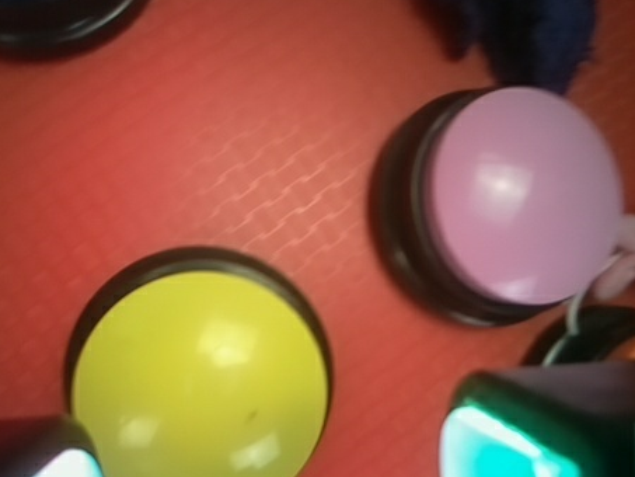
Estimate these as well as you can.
Quick one: depth of the point at (146, 149)?
155 mm
For the point at (244, 354) and the point at (377, 448), whose distance to the camera is larger?
The point at (377, 448)
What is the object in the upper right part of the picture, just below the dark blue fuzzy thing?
A pink dome button with a black base
Which is closer: the point at (484, 126), the point at (268, 9)?
The point at (484, 126)
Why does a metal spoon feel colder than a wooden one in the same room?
Metal conducts heat away from your hand faster than wood does.
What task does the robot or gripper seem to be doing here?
Probably reaching for or pressing a button
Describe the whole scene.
Large round buttons with black bases, one yellow and one pink, sit on a red textured surface. A dark blue fuzzy item is at the top right, and other dark round objects are partly in view at the edges. Gripper parts with a bright greenish glow show along the bottom.
How much distance separates the camera from the yellow button at (198, 390)?
121 mm
